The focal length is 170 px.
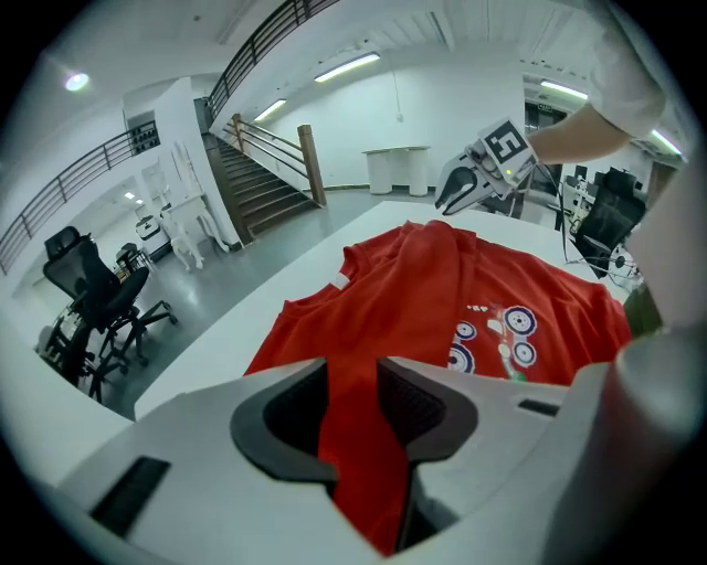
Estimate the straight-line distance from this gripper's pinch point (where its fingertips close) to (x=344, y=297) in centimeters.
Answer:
7.8

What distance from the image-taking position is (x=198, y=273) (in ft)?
5.004

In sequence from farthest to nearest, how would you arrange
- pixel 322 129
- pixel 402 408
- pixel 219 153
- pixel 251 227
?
pixel 322 129 > pixel 251 227 > pixel 219 153 > pixel 402 408

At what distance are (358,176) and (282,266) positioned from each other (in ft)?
9.217

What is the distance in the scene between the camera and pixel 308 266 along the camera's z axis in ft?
0.967

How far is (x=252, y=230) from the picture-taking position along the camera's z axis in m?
1.923

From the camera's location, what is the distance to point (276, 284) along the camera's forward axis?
26.9 centimetres

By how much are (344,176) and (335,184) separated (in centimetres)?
33.0

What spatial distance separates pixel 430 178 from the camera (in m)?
2.486

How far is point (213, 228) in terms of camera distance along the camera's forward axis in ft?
5.302

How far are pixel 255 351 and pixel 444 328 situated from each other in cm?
20.3

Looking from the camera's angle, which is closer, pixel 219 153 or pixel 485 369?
pixel 485 369

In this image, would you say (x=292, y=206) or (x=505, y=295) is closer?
(x=505, y=295)

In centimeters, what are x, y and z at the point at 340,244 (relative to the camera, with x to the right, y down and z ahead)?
(-2.3, -7.7, 34.4)

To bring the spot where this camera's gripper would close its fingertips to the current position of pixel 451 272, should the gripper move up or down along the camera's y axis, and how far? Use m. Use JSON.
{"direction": "up", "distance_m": 0.064}

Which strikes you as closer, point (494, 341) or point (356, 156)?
point (494, 341)

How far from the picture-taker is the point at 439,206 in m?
0.289

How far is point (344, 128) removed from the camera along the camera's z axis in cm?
258.2

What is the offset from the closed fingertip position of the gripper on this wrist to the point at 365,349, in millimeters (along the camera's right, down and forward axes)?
(4, 6, 28)

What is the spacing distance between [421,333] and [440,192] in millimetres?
277

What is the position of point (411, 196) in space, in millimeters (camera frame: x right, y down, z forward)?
(974, -1374, 2469)

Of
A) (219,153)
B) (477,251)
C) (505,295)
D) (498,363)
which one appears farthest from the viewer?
(219,153)

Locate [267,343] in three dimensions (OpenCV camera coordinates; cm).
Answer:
(-8.8, 6.6, 15.9)

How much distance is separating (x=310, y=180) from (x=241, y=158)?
6.436 feet

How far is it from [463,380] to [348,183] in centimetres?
393.8

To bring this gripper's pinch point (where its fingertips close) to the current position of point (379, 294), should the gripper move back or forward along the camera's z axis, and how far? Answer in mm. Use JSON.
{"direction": "forward", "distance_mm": 60}

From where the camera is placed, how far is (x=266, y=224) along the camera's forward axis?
2.068m
